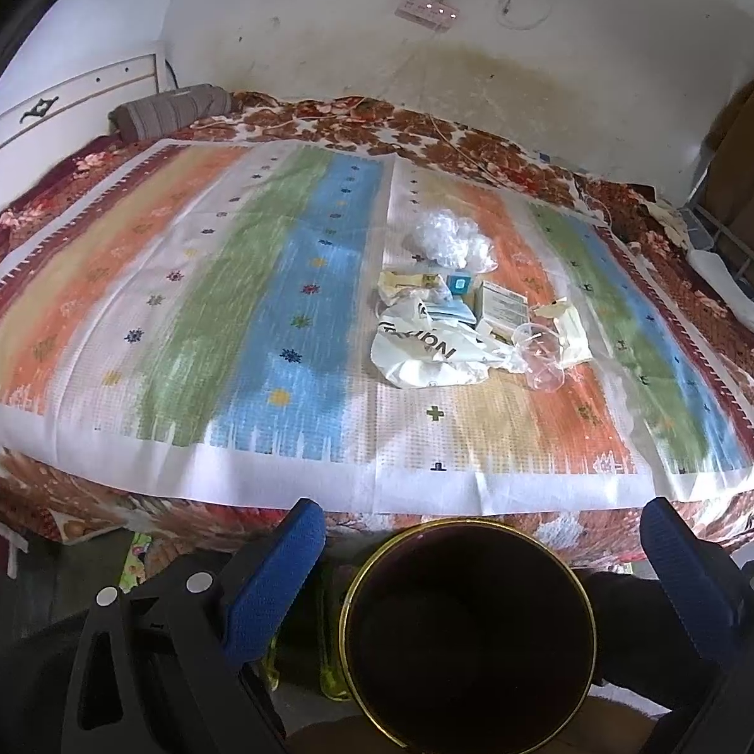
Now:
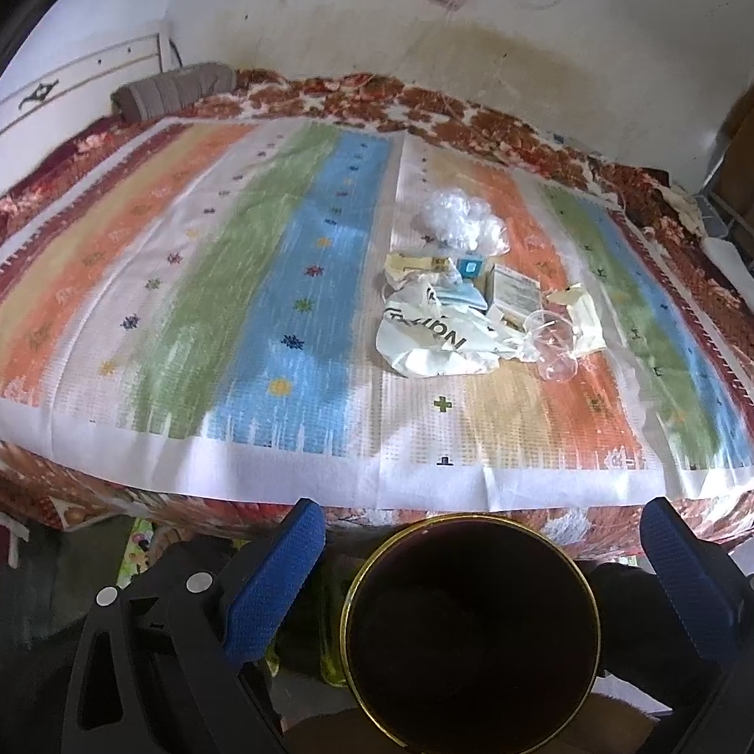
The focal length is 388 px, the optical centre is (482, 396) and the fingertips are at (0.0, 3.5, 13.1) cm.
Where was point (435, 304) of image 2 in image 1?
[426, 318]
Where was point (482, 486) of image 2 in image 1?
[475, 490]
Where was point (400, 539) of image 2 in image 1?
[396, 543]
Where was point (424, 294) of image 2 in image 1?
[416, 309]
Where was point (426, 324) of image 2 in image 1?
[418, 336]
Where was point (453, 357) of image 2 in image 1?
[444, 367]
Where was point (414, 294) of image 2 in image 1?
[406, 309]
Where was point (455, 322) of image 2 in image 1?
[446, 334]
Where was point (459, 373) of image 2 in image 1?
[450, 383]
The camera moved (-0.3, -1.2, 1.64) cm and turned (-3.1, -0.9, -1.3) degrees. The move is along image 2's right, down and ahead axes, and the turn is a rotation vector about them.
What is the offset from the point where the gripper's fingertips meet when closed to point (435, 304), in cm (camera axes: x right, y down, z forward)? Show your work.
Same point in image 1: (426, 318)
Lens distortion: small
Without the rotation = (426, 318) rotated by (3.1, 0.9, 1.3) degrees = (434, 295)
Disparity in y = 295 - 304 = -9 px, too small to triangulate
Depth ≈ 34.8 cm
Right of the camera ≈ -4.4 cm
Down from the camera ≈ -8.5 cm
From the fingertips = (right, down, depth) - fingertips = (-4.4, -8.5, 34.8) - (0.0, 3.5, 13.1) = (-4.4, -12.0, 21.7) cm
Between the fingers? no
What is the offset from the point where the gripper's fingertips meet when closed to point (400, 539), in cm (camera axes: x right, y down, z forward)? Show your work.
Same point in image 1: (396, 543)
Lens distortion: too large to triangulate
Depth ≈ 31.5 cm
Right of the camera ≈ -7.1 cm
Down from the camera ≈ 12.3 cm
From the fingertips = (right, down, depth) - fingertips = (-7.1, 12.3, 31.5) - (0.0, 3.5, 13.1) = (-7.1, 8.8, 18.4) cm
Between the fingers? no
